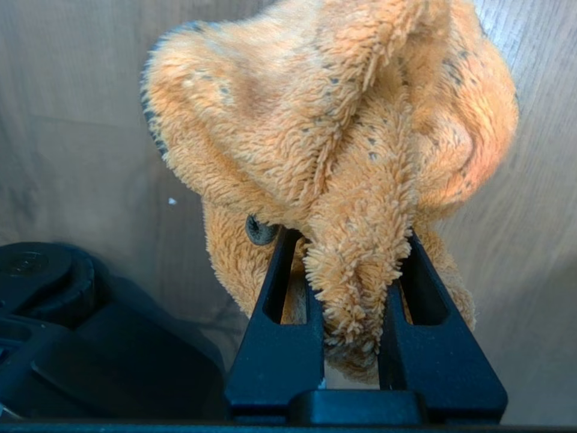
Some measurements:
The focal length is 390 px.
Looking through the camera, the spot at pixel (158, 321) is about 0.530 m away.
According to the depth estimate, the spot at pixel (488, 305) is 0.463 m from the camera.
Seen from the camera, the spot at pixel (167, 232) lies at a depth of 0.466 m.
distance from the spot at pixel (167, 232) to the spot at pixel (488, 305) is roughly 0.400 m
